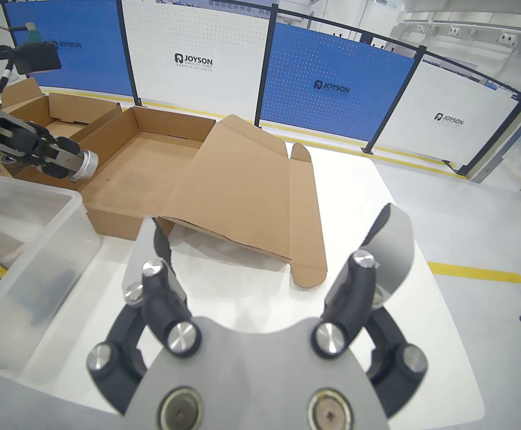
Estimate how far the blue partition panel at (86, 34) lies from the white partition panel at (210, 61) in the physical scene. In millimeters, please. About 1363 millimetres, straight-line.
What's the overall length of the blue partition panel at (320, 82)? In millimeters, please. close to 1408 millimetres
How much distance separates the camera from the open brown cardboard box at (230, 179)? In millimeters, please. Somewhere near 358 millimetres.
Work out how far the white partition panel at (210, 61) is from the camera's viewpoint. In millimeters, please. I'd estimate 1983 millimetres.
